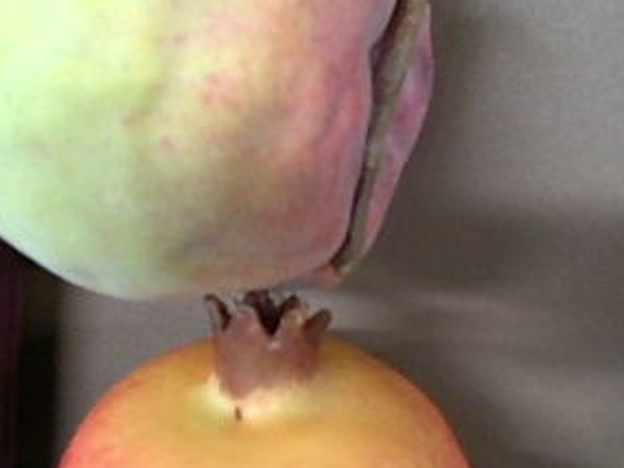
The distance between the lens and pixel (213, 147) is 94mm.
Out of pixel (340, 248) and pixel (469, 305), closest to the camera is pixel (340, 248).
Of pixel (397, 344) and pixel (27, 158), the one in front from the camera's view is pixel (27, 158).
distance from pixel (27, 158) to pixel (213, 147) is roughly 22mm
By my estimate, pixel (27, 97) is 96mm from the camera.
